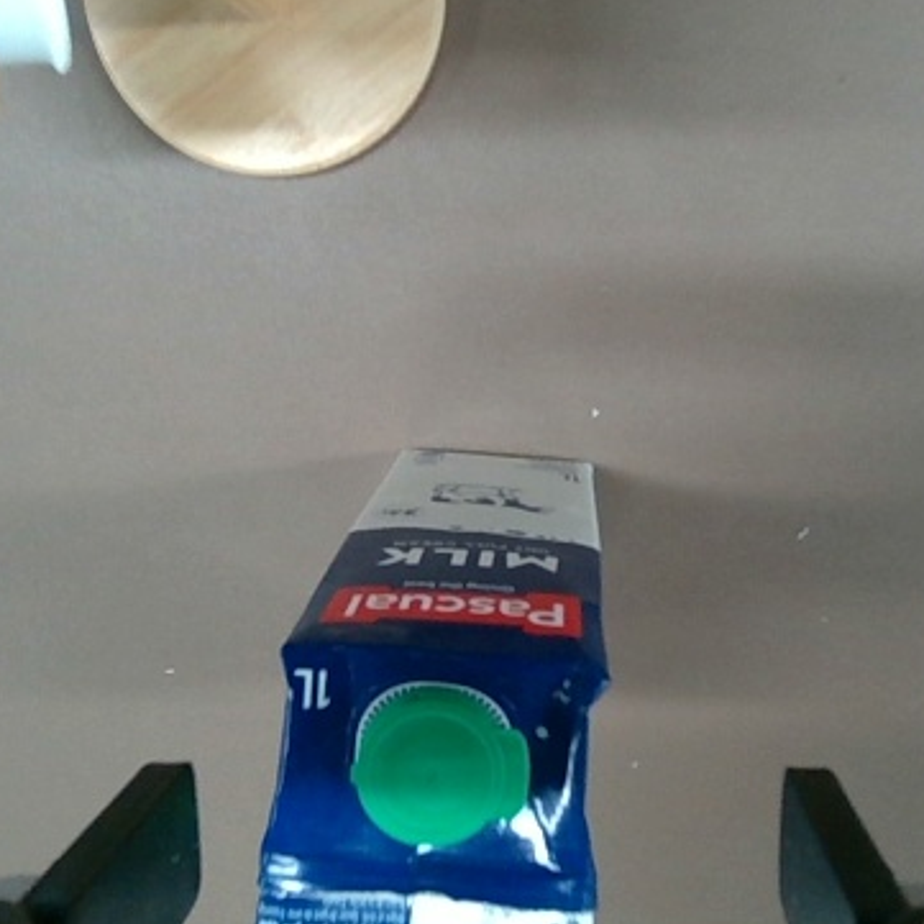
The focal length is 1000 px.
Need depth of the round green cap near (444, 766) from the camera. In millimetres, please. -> 197
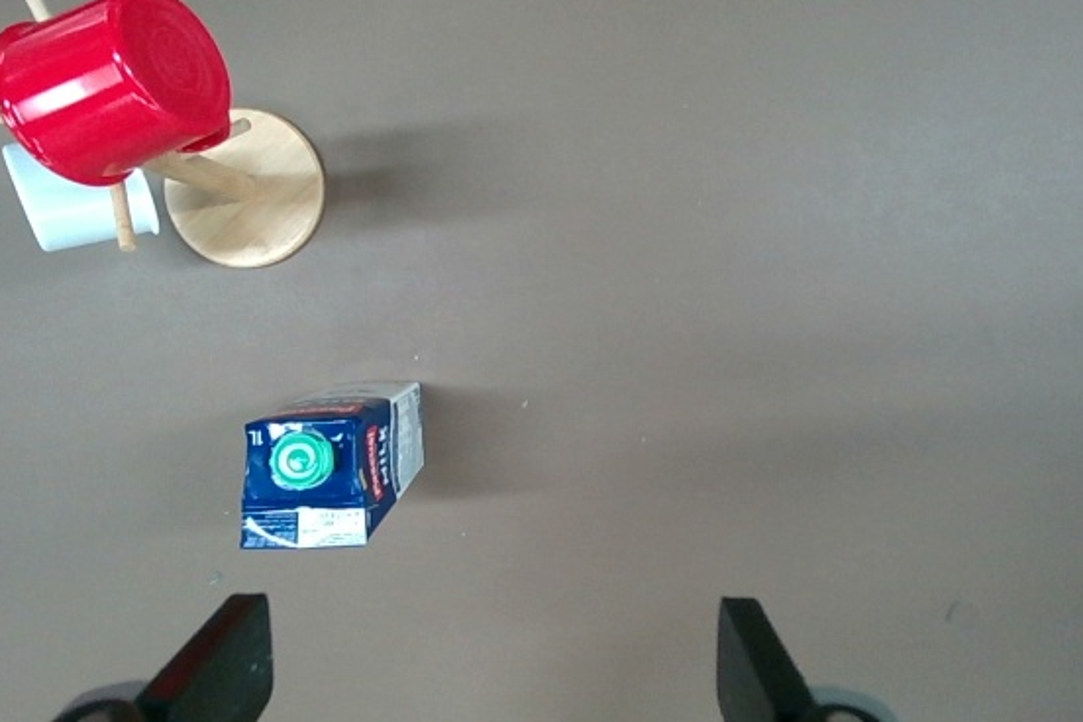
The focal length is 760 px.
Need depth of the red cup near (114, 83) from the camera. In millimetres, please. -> 307
